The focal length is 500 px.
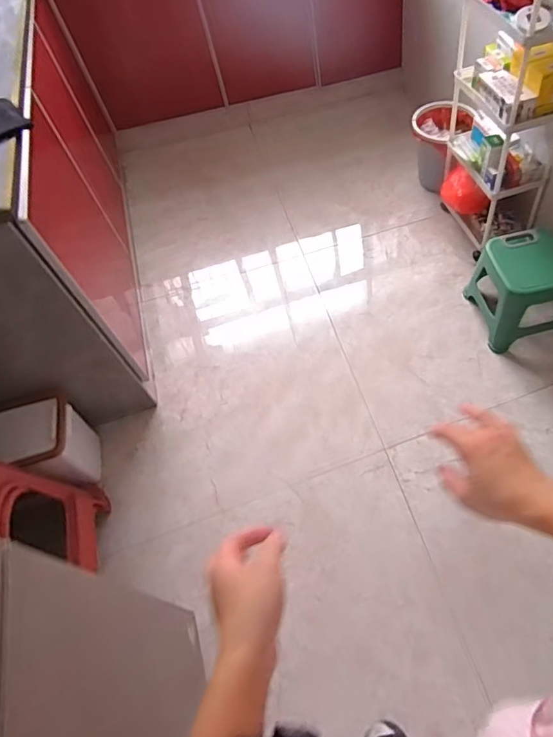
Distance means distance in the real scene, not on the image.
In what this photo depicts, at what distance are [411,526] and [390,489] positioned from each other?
0.350 feet

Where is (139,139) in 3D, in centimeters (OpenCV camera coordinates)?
(-64.5, -111.9, 248.6)

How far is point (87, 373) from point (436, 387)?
3.144ft

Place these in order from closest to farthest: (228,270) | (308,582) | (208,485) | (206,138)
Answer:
(308,582) → (208,485) → (228,270) → (206,138)

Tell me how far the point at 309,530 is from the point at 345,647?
0.270 metres

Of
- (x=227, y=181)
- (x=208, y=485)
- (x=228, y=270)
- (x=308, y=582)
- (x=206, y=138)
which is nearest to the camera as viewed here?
(x=308, y=582)

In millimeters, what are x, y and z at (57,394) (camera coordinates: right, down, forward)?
(-549, 53, 1461)

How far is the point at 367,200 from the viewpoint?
1936 mm

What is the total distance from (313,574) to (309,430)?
37.3cm

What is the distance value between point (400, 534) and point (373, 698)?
338 millimetres

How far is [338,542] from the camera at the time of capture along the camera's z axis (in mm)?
1342

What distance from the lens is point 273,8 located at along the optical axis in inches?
76.54

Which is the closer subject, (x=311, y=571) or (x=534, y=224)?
(x=311, y=571)

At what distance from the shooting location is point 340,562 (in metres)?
1.319

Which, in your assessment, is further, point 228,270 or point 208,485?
point 228,270

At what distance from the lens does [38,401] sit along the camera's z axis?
4.604 ft

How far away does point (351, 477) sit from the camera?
1.399m

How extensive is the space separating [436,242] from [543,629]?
4.162ft

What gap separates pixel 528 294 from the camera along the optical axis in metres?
1.312

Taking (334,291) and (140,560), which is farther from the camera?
(334,291)

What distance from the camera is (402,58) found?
2175mm

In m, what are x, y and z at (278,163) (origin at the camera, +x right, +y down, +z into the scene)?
(0.015, -0.915, 2.177)

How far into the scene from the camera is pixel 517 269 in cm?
132.6
